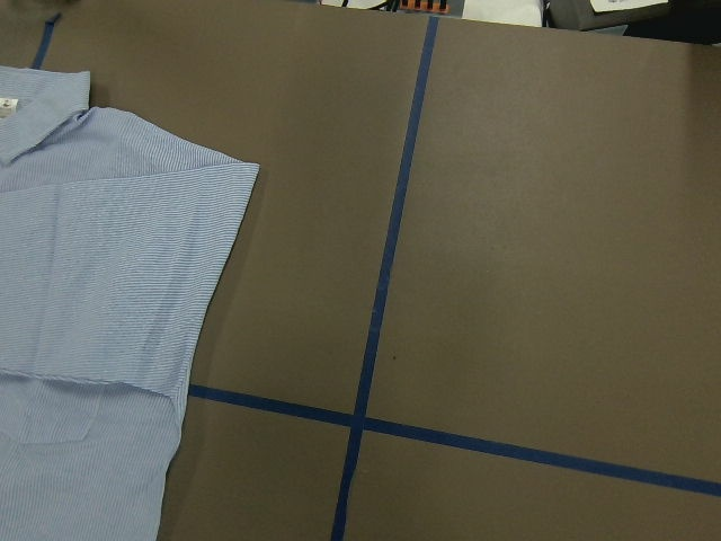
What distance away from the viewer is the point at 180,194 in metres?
0.49

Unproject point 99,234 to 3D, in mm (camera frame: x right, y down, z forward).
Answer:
(-245, -32, 487)

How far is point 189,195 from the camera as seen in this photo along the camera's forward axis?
49.1cm

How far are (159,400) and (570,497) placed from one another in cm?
34.3

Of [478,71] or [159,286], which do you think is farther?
[478,71]

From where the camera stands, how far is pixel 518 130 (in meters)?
0.49

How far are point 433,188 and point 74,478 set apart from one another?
39.4cm

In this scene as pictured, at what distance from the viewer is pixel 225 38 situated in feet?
1.75

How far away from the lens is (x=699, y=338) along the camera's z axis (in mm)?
430

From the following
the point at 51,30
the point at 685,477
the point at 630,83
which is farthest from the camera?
the point at 51,30

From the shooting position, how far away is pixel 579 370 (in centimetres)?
43.0

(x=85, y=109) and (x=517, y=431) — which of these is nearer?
(x=517, y=431)

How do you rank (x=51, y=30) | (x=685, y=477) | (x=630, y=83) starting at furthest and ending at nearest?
1. (x=51, y=30)
2. (x=630, y=83)
3. (x=685, y=477)

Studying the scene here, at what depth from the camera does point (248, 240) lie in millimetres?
479

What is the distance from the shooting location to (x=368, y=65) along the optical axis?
0.52 meters

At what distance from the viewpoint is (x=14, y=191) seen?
506 mm

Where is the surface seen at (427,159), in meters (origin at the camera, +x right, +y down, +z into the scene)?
(0.061, -0.102, 0.486)

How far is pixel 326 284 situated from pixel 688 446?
1.052ft

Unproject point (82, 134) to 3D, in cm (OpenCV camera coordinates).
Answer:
(-27.5, -13.2, 51.3)

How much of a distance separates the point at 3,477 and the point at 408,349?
13.80 inches

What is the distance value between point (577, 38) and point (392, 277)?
298 mm

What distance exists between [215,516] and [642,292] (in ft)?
1.31

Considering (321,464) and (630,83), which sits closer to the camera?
(321,464)
